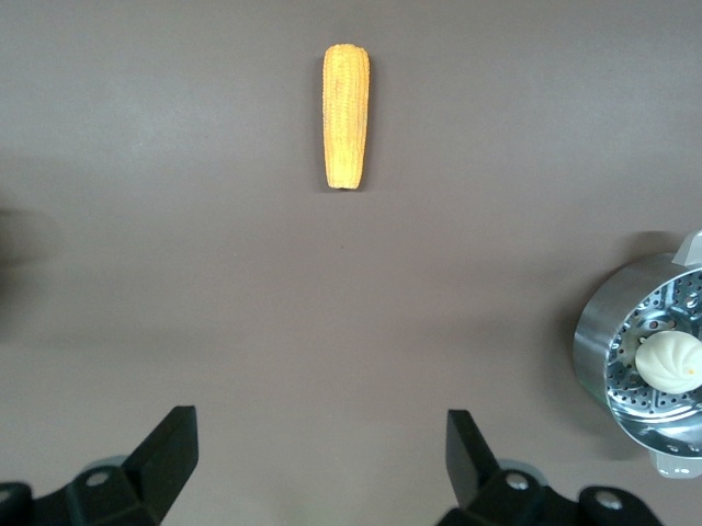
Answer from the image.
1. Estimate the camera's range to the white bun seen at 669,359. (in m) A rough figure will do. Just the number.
0.53
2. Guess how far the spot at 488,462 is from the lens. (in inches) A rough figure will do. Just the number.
5
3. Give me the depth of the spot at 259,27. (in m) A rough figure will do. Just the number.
0.48
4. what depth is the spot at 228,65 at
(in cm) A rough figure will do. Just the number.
49
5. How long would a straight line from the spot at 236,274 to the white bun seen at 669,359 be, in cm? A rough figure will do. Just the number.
56
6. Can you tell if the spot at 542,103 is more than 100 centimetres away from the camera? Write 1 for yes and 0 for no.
0
